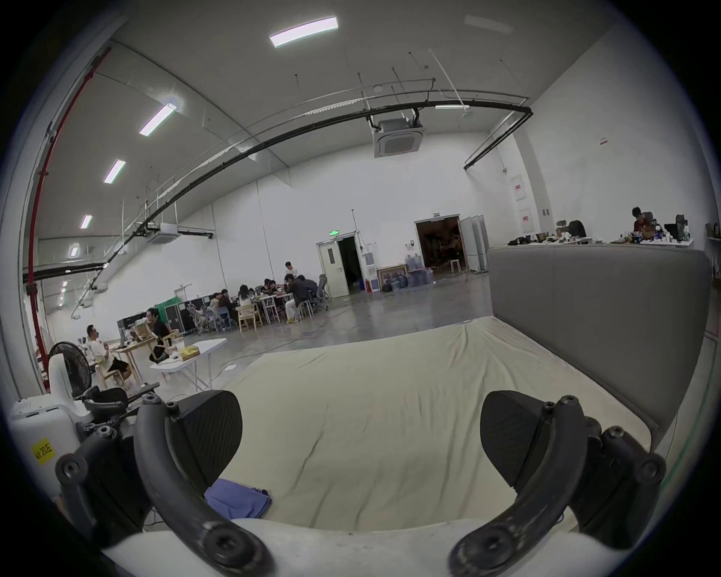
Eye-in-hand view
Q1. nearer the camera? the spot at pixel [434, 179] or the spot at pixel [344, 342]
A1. spot at pixel [344, 342]

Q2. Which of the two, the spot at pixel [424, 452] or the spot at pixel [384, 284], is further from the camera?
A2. spot at pixel [384, 284]

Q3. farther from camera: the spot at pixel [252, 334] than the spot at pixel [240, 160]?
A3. no

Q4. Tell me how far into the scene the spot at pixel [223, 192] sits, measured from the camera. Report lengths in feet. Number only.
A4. 23.1

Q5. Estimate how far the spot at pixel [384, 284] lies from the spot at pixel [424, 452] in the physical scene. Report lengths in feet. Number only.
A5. 20.5

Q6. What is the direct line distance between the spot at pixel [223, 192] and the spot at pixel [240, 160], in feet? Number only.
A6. 7.9

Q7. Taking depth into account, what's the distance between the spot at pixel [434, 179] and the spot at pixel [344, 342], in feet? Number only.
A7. 21.1

